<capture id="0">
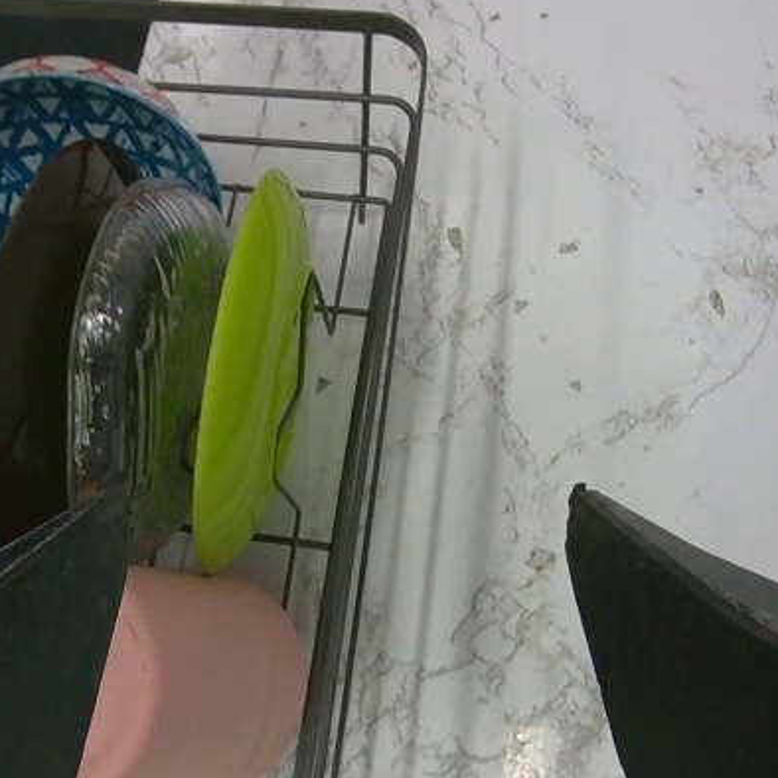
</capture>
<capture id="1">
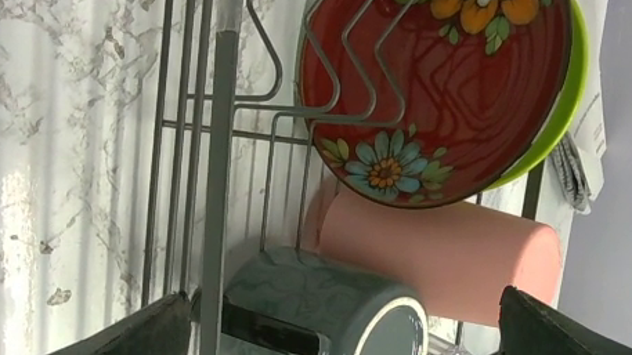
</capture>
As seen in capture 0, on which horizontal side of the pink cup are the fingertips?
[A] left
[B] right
B
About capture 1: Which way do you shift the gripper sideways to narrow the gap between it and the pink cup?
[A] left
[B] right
B
